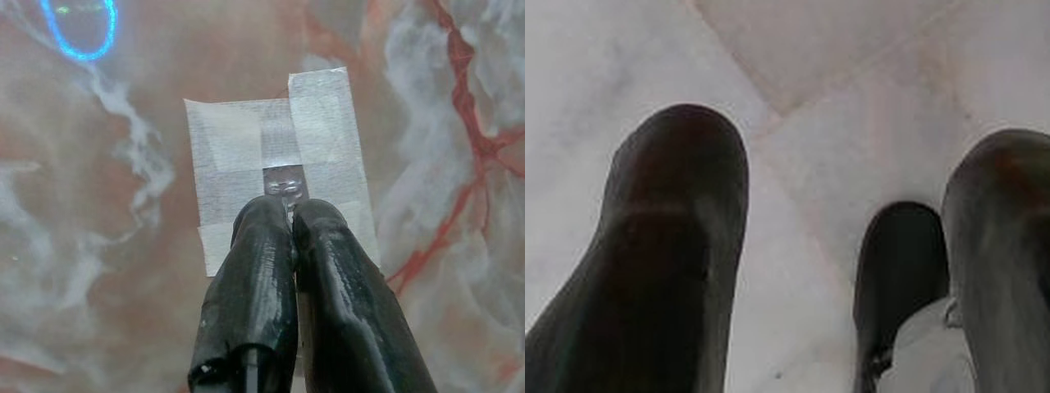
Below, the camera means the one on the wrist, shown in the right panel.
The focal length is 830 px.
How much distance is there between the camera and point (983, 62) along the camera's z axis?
640 millimetres

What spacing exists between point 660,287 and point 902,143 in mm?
585

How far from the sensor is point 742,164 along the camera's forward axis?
10.1 centimetres

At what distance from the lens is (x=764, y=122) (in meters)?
0.646

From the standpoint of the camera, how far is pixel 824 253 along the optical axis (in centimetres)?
64.7

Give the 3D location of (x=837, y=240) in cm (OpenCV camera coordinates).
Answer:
(3.8, 3.4, 64.7)

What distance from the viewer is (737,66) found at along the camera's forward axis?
64.5cm

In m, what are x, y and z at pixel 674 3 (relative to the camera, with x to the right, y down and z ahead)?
(-0.090, -0.153, 0.645)

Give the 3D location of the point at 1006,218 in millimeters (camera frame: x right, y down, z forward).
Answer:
(22, 2, 85)

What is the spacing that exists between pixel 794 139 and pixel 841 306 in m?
0.134

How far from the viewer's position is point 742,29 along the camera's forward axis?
0.644 m

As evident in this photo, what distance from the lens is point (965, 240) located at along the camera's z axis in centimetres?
9.8

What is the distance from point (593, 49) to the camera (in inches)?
25.57

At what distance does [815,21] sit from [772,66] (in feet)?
0.160

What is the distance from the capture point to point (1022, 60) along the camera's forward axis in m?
0.639
